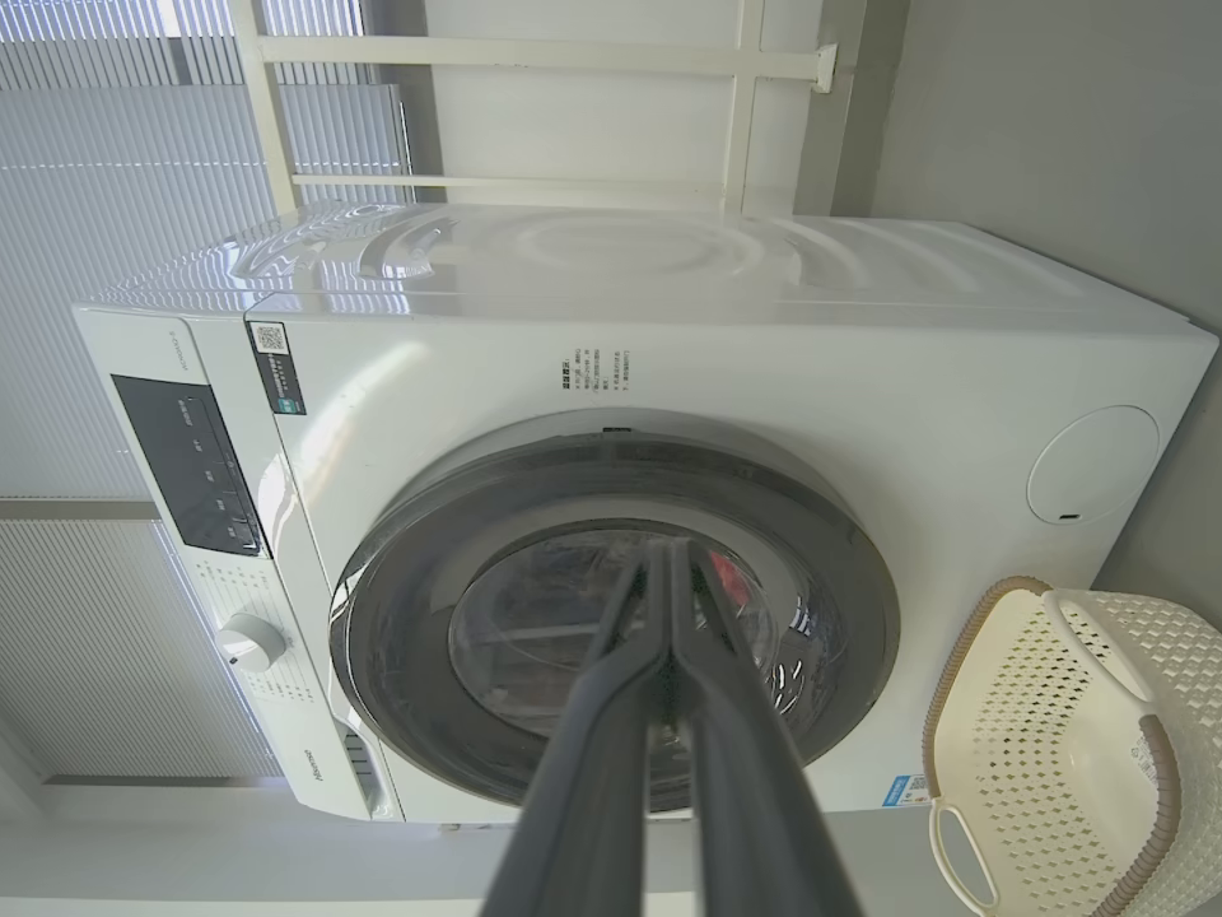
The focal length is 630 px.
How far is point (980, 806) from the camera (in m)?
0.548
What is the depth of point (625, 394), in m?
0.406
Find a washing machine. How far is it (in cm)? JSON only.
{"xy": [449, 396], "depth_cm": 40.1}
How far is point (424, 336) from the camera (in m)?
0.376
